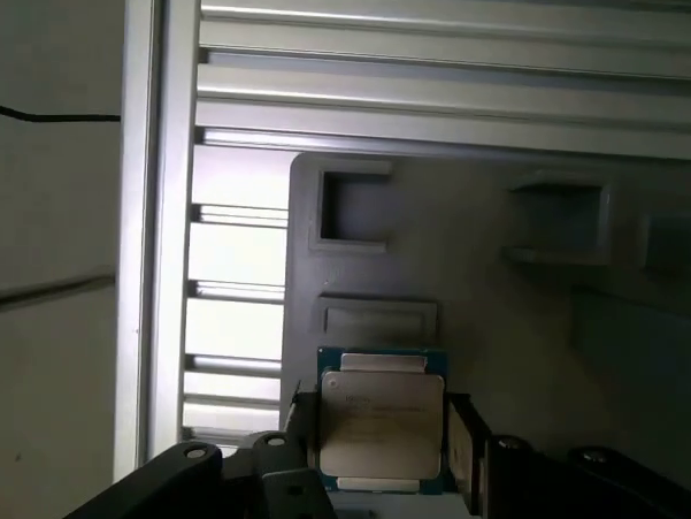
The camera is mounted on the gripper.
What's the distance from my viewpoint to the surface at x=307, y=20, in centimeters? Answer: The depth is 22.9 cm.
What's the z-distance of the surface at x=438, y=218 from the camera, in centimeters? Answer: Depth: 22.7 cm.
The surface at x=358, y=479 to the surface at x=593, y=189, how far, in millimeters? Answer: Approximately 151 mm.
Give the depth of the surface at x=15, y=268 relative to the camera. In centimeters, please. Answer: Its depth is about 108.0 cm.
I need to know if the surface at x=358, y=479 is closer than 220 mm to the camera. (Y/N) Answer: Y.
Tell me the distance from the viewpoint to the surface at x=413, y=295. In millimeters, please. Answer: It's roughly 229 mm from the lens.
